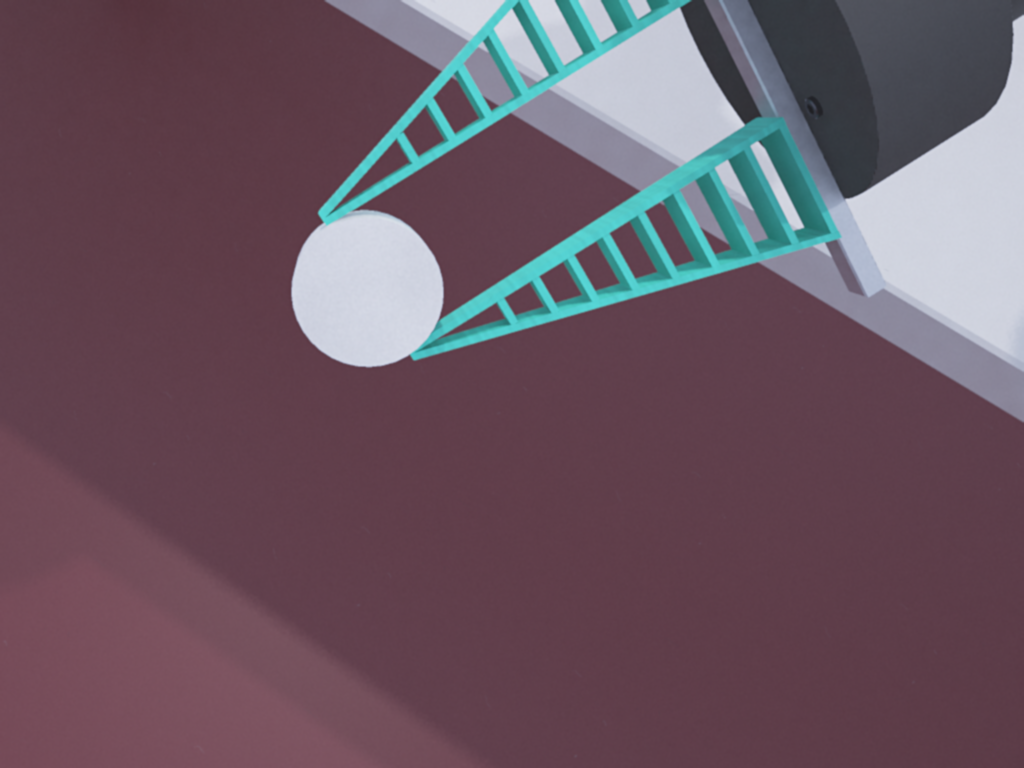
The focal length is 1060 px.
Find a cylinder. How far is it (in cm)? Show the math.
Location: (367, 289)
Edge pixels: (311, 235), (420, 344)
Apparent span = √((420 − 311)² + (344 − 235)²) = 154 px
Actual span ≈ 3.3 cm
Depth = focal length × actual span ÷ apparent span = 1060 × 3.3 ÷ 154 = 22.7 cm
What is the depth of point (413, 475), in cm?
100.7
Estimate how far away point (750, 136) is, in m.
0.238
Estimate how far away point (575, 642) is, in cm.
96.0
